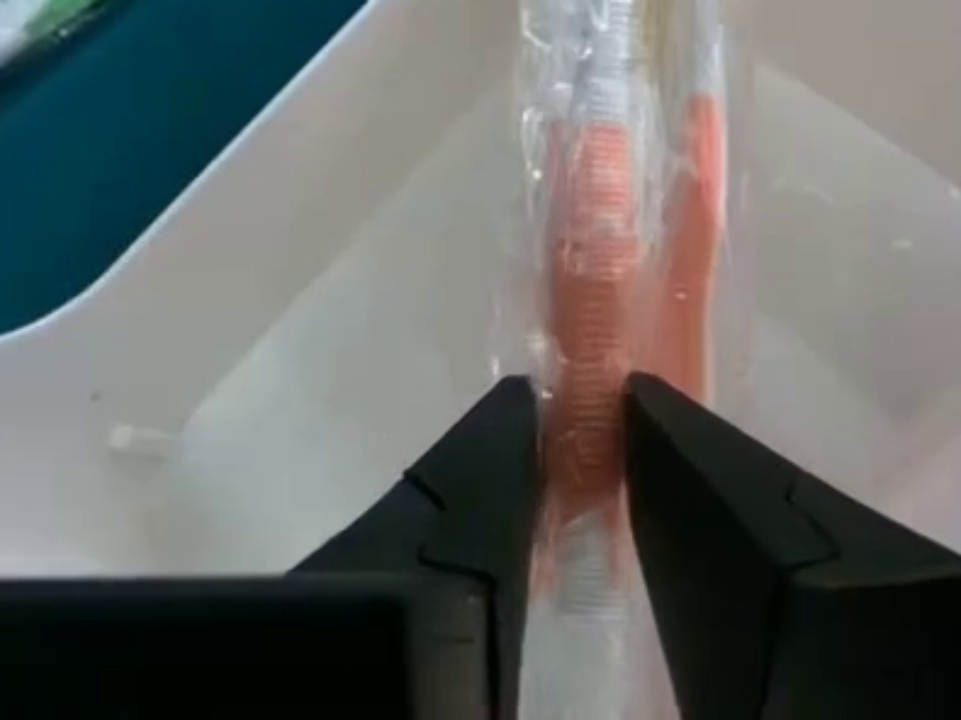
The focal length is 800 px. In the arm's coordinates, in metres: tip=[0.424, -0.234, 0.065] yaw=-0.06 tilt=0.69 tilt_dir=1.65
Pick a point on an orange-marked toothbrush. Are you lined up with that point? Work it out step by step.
Orange-marked toothbrush: at (585, 142)
Where the gripper would land if lowered vertically: (595, 418)
Error right in the picture ~ 0.000 m
Error up in the picture ~ 0.036 m
Picture right, in the arm's axes = (cos(yaw), sin(yaw)) = (cos(-0.06), sin(-0.06)) = (0.998, -0.060)
Picture up, in the arm's axes = (-sin(yaw), cos(yaw)) = (0.060, 0.998)
Move = error right * picture right + error up * picture up = 0.000 * (0.998, -0.060) + 0.036 * (0.060, 0.998) = (0.002, 0.036) m
Target = tip + move = (0.424, -0.234) + (0.002, 0.036) = (0.426, -0.198) m
Length of the move = sqrt(0.002**2 + 0.036**2) = 0.036 m
Lined up (within 0.02 m)? 0.036 >= 0.02, so no
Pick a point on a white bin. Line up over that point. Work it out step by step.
White bin: at (913, 312)
Where the gripper would land if lowered vertically: (595, 418)
Error right in the picture ~ 0.069 m
Error up in the picture ~ 0.033 m
Picture right, in the arm's axes = (cos(yaw), sin(yaw)) = (cos(-0.06), sin(-0.06)) = (0.998, -0.060)
Picture up, in the arm's axes = (-sin(yaw), cos(yaw)) = (0.060, 0.998)
Move = error right * picture right + error up * picture up = 0.069 * (0.998, -0.060) + 0.033 * (0.060, 0.998) = (0.071, 0.029) m
Target = tip + move = (0.424, -0.234) + (0.071, 0.029) = (0.495, -0.205) m
Length of the move = sqrt(0.071**2 + 0.029**2) = 0.077 m
Already lined up (within 0.02 m)? 0.077 >= 0.02, so no
